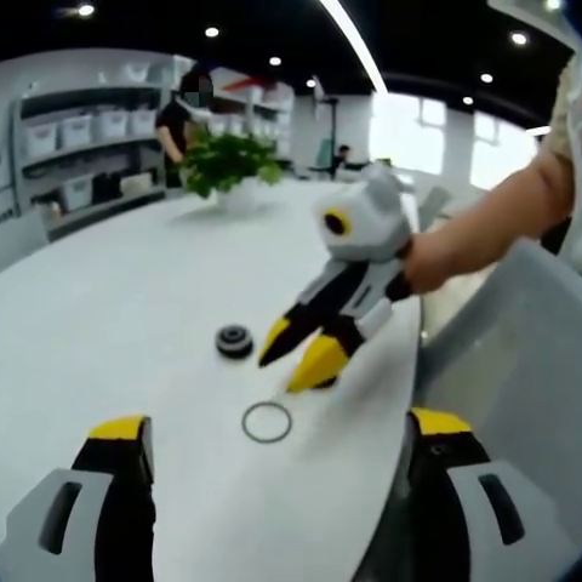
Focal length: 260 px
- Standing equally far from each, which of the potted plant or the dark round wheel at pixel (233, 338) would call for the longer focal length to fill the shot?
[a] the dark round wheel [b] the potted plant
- a
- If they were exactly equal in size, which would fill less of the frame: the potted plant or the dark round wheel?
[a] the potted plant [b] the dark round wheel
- a
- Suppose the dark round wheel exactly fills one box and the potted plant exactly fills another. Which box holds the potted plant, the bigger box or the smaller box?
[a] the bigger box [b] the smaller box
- a
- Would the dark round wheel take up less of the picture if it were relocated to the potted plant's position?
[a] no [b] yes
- b
